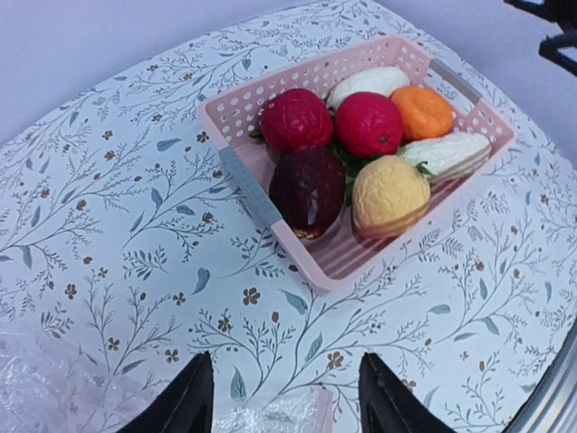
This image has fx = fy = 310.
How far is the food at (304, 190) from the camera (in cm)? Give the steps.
Actual span ≈ 6.5 cm
Endpoints: (272, 179), (341, 204)
Span in the image = √((341 − 272)² + (204 − 179)²) = 73 px
Distance = focal length × actual span / span in the image = 310 × 6.5 / 73 = 27.6 cm
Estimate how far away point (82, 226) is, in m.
0.30
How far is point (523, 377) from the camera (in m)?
0.23
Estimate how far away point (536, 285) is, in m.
0.28
